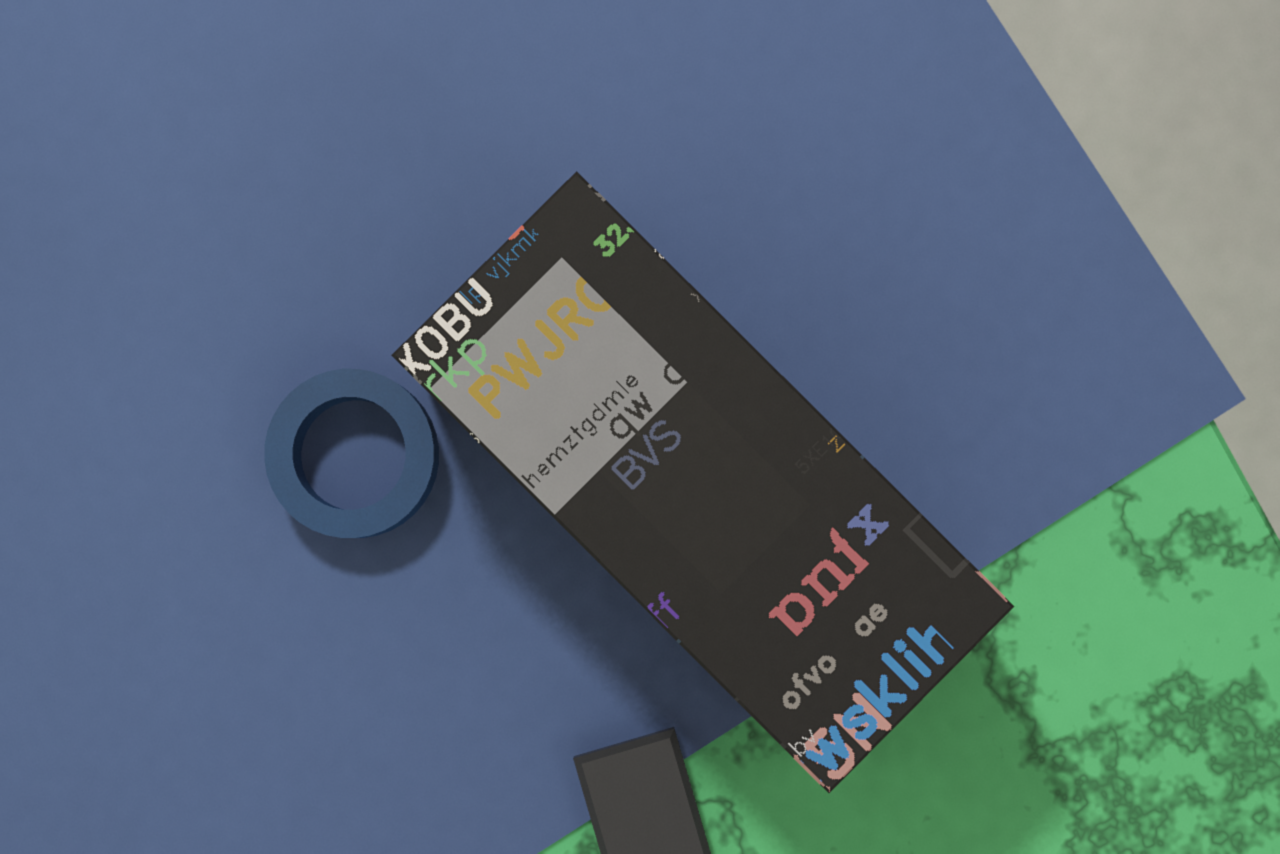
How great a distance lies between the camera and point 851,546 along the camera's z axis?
2.088 feet

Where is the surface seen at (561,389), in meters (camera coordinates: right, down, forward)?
(-0.020, -0.009, 0.639)

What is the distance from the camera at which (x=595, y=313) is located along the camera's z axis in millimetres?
639

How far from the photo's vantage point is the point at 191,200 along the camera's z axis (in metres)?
0.734

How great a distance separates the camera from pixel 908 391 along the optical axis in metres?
0.731

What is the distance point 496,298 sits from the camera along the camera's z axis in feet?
2.099

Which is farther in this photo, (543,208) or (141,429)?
(141,429)

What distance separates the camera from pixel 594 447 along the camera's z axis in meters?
0.638

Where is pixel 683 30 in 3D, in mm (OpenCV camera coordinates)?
(13, -116, 736)

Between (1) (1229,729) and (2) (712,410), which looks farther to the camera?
(1) (1229,729)

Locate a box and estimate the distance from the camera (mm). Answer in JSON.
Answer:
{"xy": [703, 481], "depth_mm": 637}

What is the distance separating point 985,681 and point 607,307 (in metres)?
0.174

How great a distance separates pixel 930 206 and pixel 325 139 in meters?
0.177

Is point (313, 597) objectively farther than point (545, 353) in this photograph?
Yes

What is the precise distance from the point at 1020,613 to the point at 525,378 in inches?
7.04

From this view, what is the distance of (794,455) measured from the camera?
2.092ft

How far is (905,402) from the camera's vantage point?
0.731 m

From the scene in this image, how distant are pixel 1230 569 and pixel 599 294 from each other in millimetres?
216
